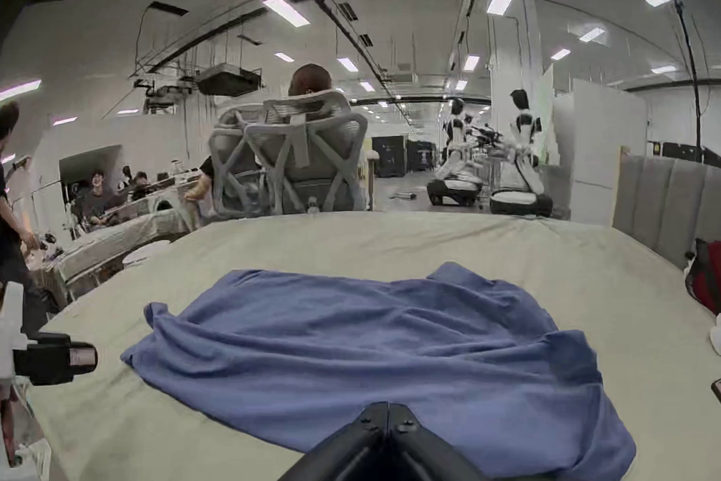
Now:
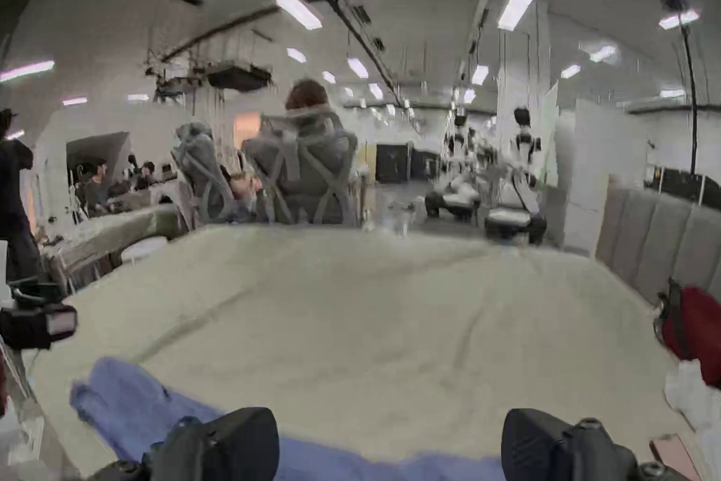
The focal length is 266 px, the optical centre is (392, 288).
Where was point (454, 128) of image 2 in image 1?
[451, 115]
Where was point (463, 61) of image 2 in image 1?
[453, 52]
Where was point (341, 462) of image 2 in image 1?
hidden
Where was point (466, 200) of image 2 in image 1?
[470, 184]
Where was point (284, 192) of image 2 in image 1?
[292, 181]
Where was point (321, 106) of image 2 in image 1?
[326, 91]
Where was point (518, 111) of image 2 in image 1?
[515, 94]
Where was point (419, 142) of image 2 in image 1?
[413, 134]
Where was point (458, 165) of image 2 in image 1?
[458, 151]
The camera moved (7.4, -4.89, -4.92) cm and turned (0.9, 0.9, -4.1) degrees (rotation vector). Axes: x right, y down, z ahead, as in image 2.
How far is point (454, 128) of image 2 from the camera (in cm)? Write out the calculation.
Match in image 1: (451, 115)
Lens distortion: too large to triangulate
Estimated depth ~ 318.8 cm
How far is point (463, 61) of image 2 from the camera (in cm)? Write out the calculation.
Match in image 1: (453, 52)
Lens distortion: too large to triangulate
Estimated depth ~ 577.2 cm
